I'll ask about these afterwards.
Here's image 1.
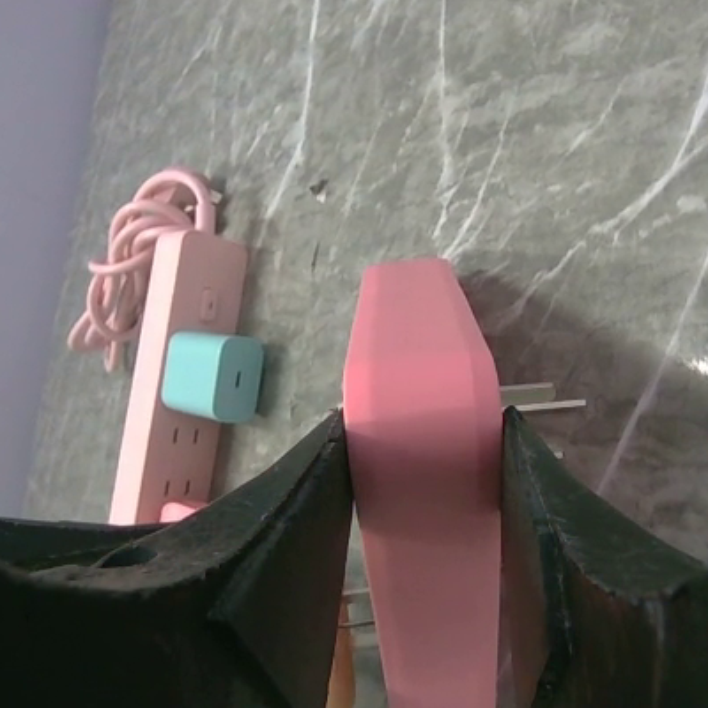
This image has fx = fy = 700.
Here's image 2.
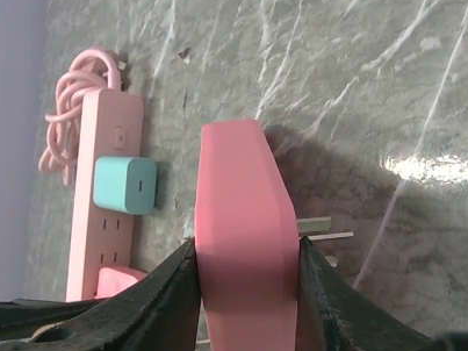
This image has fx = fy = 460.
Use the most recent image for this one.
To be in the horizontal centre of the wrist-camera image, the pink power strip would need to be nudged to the right.
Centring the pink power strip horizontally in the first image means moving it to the right.
